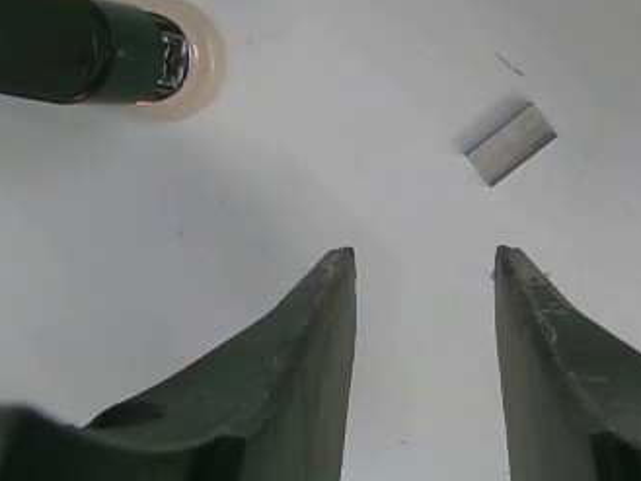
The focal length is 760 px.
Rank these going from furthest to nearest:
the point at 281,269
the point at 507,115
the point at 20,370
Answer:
1. the point at 20,370
2. the point at 281,269
3. the point at 507,115

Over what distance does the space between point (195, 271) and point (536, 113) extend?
0.119 meters

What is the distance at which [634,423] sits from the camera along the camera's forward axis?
0.072 meters

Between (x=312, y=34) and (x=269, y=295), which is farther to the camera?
(x=269, y=295)

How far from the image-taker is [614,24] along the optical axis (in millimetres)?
214

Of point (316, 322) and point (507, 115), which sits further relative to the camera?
point (507, 115)

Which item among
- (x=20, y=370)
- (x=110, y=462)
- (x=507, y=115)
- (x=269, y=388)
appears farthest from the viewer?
(x=20, y=370)

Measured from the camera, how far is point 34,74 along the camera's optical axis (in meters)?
0.182

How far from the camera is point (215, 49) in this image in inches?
9.14

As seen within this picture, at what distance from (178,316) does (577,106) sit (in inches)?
5.65

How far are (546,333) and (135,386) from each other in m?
0.189

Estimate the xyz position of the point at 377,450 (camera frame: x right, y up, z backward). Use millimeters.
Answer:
(19, -69, -257)

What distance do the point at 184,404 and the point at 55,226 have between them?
0.185 meters

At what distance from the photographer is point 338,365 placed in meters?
0.131

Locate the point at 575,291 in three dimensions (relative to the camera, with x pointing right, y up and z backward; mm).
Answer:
(81, -16, -235)

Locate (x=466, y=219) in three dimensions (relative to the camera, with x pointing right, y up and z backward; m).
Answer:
(0.046, 0.007, -0.235)

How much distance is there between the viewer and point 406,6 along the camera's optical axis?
0.224m

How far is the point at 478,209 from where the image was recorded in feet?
0.768

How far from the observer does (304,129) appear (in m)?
0.238

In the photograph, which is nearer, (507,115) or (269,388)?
(269,388)

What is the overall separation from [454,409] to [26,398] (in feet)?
0.462

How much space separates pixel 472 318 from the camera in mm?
242

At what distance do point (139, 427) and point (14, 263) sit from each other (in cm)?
19.9
